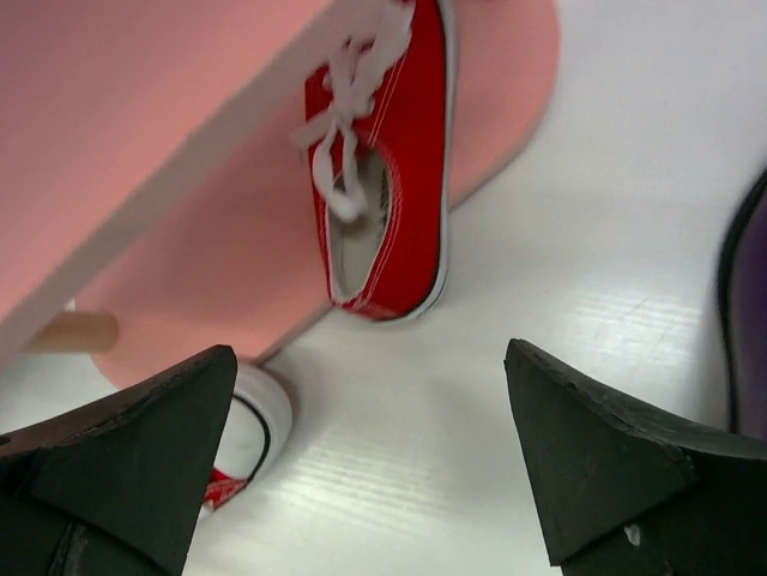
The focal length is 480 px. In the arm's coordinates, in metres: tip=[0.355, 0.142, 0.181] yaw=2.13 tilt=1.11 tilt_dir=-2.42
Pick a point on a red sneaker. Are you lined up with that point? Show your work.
Red sneaker: at (390, 168)
Going straight down, the gripper lands at: (458, 371)
Offset right in the image ≈ -0.008 m
Offset up in the image ≈ 0.087 m
Image right, in the arm's axes = (cos(yaw), sin(yaw)) = (cos(2.13), sin(2.13)) = (-0.531, 0.848)
Image up, in the arm's axes = (-sin(yaw), cos(yaw)) = (-0.848, -0.531)
Move = offset right · image right + offset up · image up = -0.008 · (-0.531, 0.848) + 0.087 · (-0.848, -0.531) = (-0.070, -0.053) m
Goal = tip + move = (0.355, 0.142) + (-0.070, -0.053) = (0.285, 0.089) m
Length of the move = √((-0.070)² + (-0.053)²) = 0.088 m
Lined up (within 0.02 m)? 0.088 ≥ 0.02, so no
